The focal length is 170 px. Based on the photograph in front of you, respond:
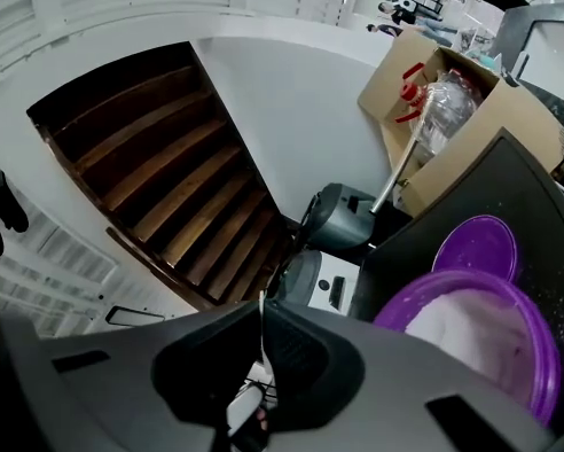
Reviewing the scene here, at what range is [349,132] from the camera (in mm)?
1154

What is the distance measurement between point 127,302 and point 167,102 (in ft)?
8.114

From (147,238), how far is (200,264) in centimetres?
51.5

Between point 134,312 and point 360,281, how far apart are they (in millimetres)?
2319

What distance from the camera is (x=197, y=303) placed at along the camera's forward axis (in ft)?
5.284

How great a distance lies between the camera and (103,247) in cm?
97.0

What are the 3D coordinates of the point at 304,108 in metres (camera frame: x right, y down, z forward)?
(0.184, -0.871, 1.140)

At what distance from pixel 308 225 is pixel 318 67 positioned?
1100mm

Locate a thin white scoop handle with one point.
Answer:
(261, 351)

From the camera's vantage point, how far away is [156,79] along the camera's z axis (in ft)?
2.552

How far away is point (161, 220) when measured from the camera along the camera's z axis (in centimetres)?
99.9

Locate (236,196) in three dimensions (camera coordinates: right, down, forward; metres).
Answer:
(-0.424, -0.275, 1.575)

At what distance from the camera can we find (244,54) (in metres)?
0.942

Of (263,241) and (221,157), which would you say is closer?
(221,157)

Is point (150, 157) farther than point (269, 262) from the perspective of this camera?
No

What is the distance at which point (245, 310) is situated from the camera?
0.099 m

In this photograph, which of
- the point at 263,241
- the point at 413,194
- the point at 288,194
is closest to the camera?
the point at 413,194

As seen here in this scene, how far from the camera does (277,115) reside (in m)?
1.242
